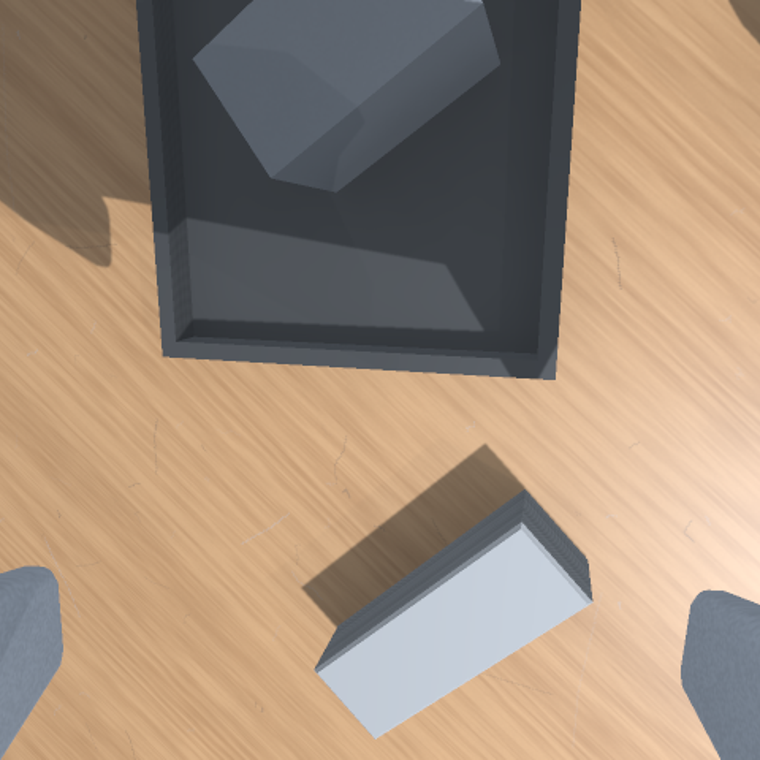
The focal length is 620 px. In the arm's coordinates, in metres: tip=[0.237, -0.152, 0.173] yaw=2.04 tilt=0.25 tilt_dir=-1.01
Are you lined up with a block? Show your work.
Block: pixel (456, 615)
Going straight down, the gripper lands at: (454, 450)
Gap right in the image ≈ 0.006 m
Gap up in the image ≈ -0.034 m
Image right, in the arm's axes = (cos(yaw), sin(yaw)) = (cos(2.04), sin(2.04)) = (-0.452, 0.892)
Image up, in the arm's axes = (-sin(yaw), cos(yaw)) = (-0.892, -0.452)
Move = gap right × image right + gap up × image up = 0.006 × (-0.452, 0.892) + (-0.034) × (-0.892, -0.452) = (0.028, 0.021) m
Target = tip + move = (0.237, -0.152) + (0.028, 0.021) = (0.265, -0.131) m
Length of the move = √(0.028² + 0.021²) = 0.035 m
Lined up (within 0.02 m)? 0.035 ≥ 0.02, so no
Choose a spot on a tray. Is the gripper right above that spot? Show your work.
Tray: pixel (379, 241)
Going straight down, the gripper lands at: (454, 450)
Gap right in the image ≈ -0.022 m
Gap up in the image ≈ 0.054 m
Image right, in the arm's axes = (cos(yaw), sin(yaw)) = (cos(2.04), sin(2.04)) = (-0.452, 0.892)
Image up, in the arm's axes = (-sin(yaw), cos(yaw)) = (-0.892, -0.452)
Move = gap right × image right + gap up × image up = -0.022 × (-0.452, 0.892) + 0.054 × (-0.892, -0.452) = (-0.038, -0.044) m
Target = tip + move = (0.237, -0.152) + (-0.038, -0.044) = (0.199, -0.196) m
Length of the move = √((-0.038)² + (-0.044)²) = 0.058 m
Lined up (within 0.02 m)? 0.058 ≥ 0.02, so no
